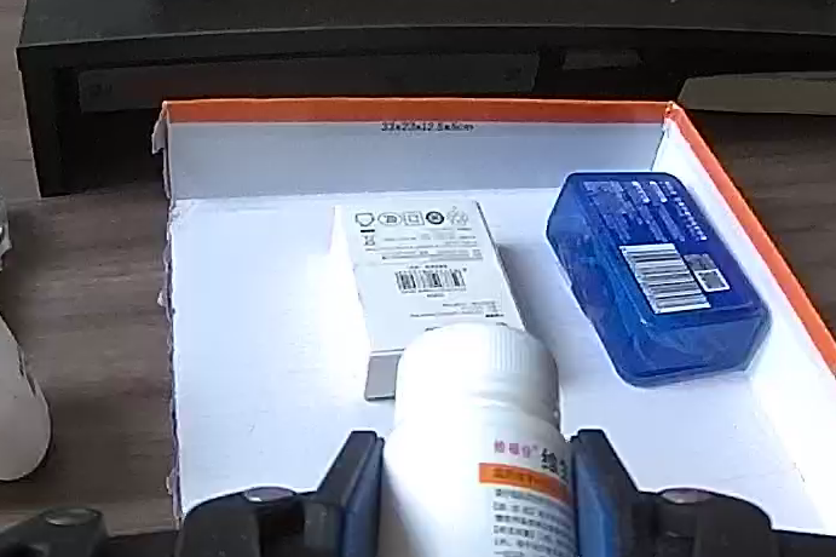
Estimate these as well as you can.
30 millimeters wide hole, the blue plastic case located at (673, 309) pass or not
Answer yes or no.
No
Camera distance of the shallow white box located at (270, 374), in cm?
31.8 centimeters
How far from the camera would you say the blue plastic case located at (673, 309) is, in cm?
33.2 centimeters
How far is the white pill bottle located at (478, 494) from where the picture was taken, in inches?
5.1 inches
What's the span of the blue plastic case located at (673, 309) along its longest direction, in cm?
9.7 centimeters
